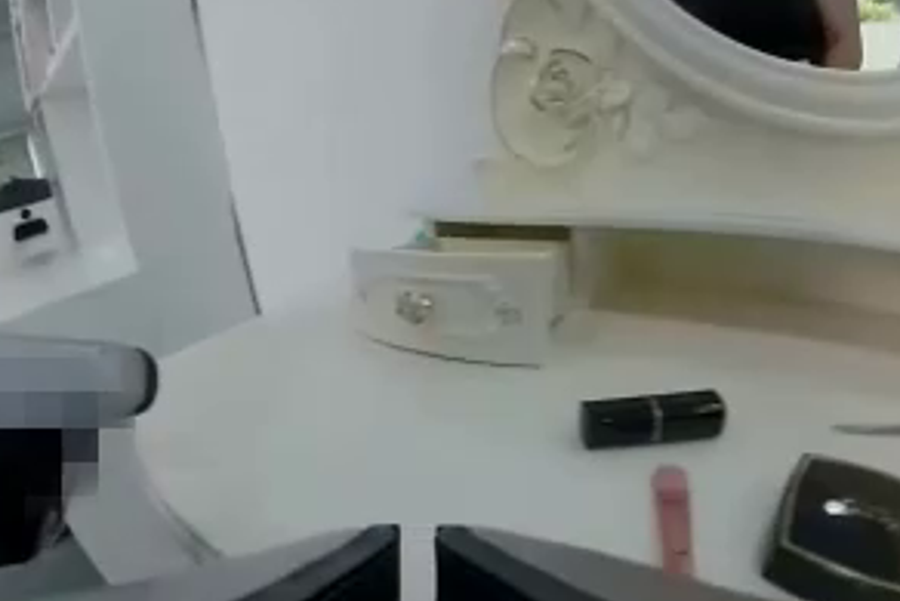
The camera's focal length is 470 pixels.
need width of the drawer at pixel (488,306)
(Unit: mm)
75
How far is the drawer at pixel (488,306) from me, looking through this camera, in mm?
303
